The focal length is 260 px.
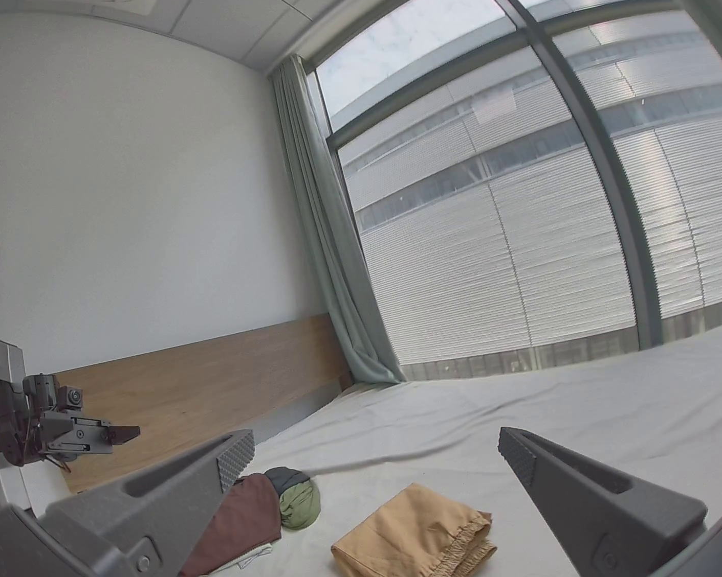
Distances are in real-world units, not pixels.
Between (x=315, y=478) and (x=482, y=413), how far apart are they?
0.583m

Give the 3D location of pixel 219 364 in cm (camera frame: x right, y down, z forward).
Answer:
(-60.7, 31.8, 103.7)

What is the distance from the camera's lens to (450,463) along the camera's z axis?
0.588 m

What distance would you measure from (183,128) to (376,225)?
1261mm

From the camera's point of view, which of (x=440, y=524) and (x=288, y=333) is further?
(x=288, y=333)

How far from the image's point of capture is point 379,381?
142.1 centimetres

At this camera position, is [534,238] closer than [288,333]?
Yes

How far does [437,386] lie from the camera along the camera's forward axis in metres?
1.203

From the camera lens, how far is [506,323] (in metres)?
1.163

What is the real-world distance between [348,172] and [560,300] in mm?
1449

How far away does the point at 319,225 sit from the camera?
1.563 metres

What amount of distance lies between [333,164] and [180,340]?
136.4 centimetres

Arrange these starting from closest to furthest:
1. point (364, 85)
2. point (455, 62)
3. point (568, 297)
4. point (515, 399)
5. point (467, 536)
point (467, 536)
point (515, 399)
point (568, 297)
point (455, 62)
point (364, 85)

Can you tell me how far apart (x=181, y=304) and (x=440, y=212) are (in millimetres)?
1318

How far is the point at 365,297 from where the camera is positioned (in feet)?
4.826

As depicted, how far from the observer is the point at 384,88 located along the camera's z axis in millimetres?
1514

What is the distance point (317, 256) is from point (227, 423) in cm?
101.1

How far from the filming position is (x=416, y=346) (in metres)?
1.428

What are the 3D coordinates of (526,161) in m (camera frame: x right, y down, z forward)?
(0.796, -0.630, 1.086)

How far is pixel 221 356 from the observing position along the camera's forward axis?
1053 mm

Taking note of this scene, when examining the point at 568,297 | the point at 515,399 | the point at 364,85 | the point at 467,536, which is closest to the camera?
the point at 467,536

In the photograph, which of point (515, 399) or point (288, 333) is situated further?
point (288, 333)

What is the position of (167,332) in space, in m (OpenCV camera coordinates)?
(-0.782, 0.171, 0.926)
